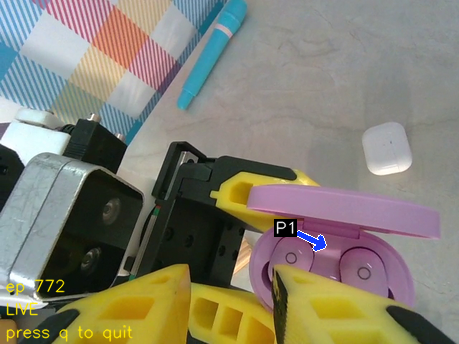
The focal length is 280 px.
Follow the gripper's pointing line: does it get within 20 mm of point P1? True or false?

False.

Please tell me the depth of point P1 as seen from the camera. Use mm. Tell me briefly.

The camera sees point P1 at a depth of 107 mm.

